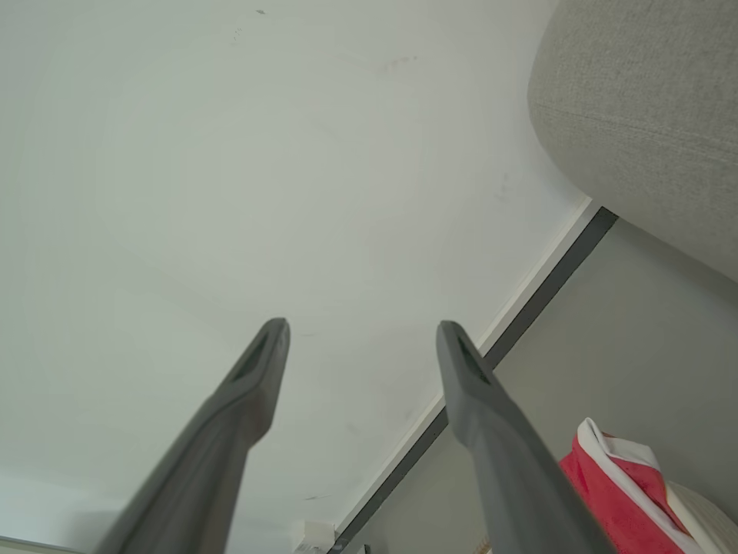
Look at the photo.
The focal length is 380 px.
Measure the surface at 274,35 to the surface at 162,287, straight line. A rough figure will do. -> roughly 393 millimetres
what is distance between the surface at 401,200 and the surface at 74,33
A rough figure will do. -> roughly 441 millimetres
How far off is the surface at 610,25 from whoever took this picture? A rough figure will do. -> roughly 265 millimetres
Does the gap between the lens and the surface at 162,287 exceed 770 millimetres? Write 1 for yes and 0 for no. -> 0
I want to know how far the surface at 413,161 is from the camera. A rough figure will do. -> roughly 540 millimetres
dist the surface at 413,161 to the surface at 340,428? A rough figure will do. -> roughly 562 millimetres
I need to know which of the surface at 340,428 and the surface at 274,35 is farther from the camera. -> the surface at 340,428
